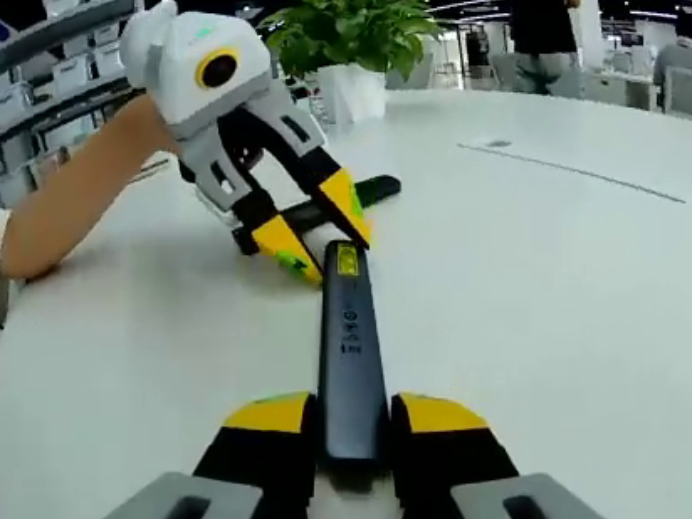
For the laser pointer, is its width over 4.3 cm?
no
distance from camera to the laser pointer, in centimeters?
14.4 cm
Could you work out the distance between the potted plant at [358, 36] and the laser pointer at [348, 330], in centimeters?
60.2 cm
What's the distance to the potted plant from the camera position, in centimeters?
58.2 cm
